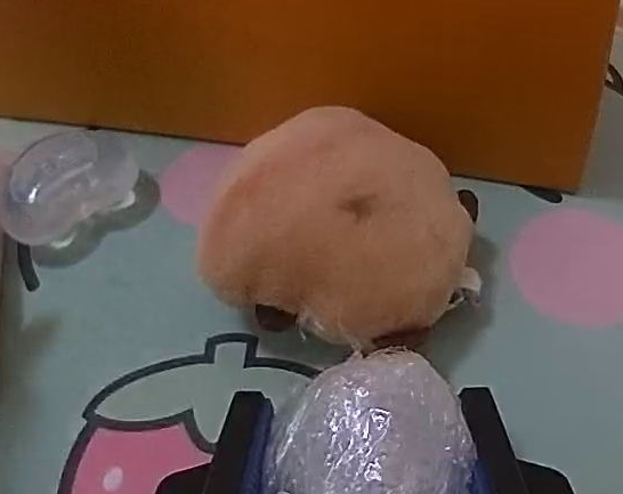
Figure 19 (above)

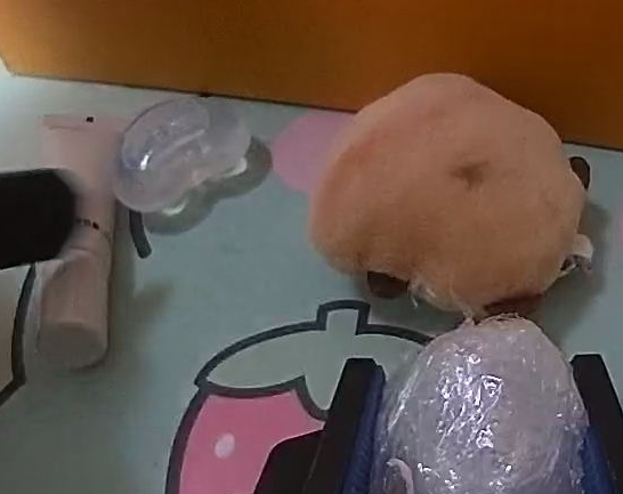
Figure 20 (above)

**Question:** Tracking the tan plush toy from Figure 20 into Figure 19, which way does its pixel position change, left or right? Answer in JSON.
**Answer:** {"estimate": "left"}

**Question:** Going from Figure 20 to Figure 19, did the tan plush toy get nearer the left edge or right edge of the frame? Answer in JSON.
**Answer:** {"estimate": "left edge"}

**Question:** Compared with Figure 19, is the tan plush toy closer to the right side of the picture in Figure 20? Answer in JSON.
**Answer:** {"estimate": "yes"}

